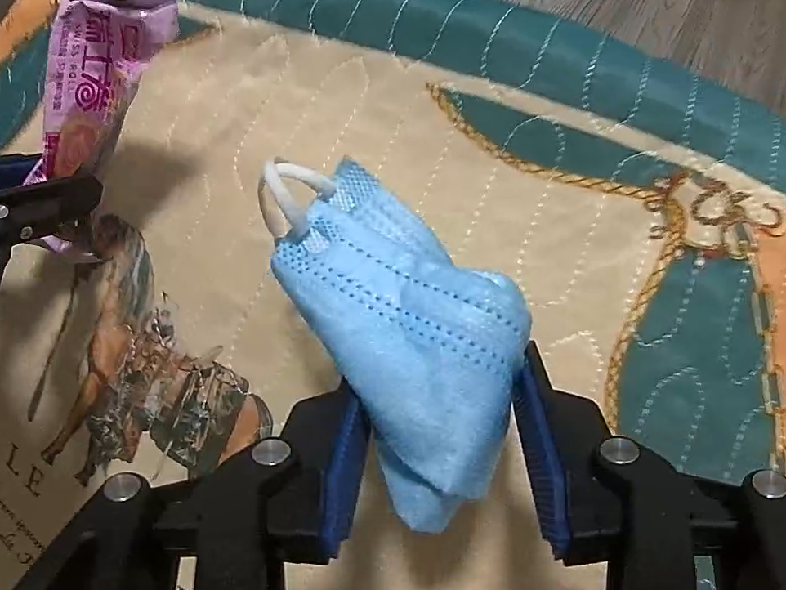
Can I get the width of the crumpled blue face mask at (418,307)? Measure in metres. Approximately 0.038 metres.
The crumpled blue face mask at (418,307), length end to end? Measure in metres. Approximately 0.080 metres.
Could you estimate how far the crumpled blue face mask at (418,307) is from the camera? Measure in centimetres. Approximately 9.8 centimetres.
